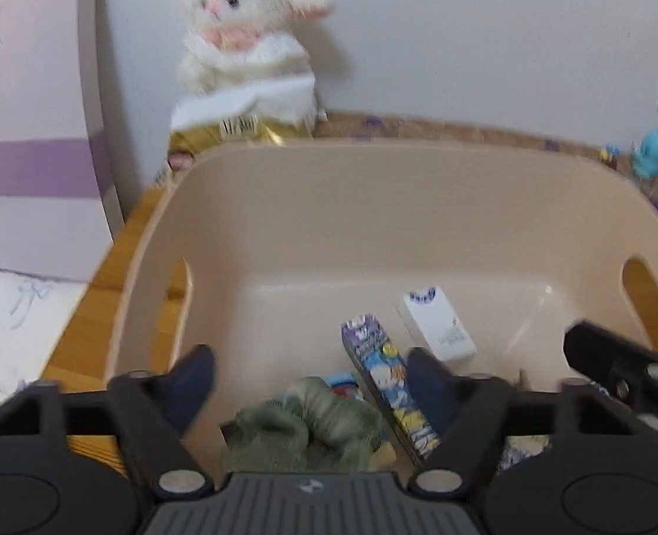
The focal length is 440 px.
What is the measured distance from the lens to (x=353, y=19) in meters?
0.473

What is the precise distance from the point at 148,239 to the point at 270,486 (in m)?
0.161

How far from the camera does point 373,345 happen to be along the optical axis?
0.893 feet

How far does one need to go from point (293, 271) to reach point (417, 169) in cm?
11.9

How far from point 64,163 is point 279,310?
0.423 metres

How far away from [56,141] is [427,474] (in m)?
0.619

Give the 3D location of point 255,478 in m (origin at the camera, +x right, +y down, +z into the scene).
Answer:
(-0.011, 0.033, 0.062)

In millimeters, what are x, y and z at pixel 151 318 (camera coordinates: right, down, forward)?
(-80, 24, 187)

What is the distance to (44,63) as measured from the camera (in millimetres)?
437

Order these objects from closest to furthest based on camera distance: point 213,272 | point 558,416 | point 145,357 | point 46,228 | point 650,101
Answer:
1. point 558,416
2. point 145,357
3. point 213,272
4. point 650,101
5. point 46,228

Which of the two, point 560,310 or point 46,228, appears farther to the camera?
point 46,228

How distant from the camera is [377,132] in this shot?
1.718ft

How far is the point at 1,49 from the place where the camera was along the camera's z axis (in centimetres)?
42.2

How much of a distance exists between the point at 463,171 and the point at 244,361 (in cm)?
19.3

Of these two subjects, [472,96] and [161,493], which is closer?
[161,493]

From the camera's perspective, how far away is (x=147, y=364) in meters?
0.171

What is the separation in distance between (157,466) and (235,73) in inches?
16.03

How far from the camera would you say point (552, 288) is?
0.329m

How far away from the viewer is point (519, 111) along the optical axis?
0.535 metres

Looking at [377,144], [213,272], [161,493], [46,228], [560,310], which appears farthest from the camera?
[46,228]

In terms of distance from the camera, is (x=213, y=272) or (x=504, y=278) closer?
(x=213, y=272)

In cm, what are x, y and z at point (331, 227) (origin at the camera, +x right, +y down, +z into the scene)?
(0.2, -2.7, 29.9)

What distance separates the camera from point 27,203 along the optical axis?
22.05 inches
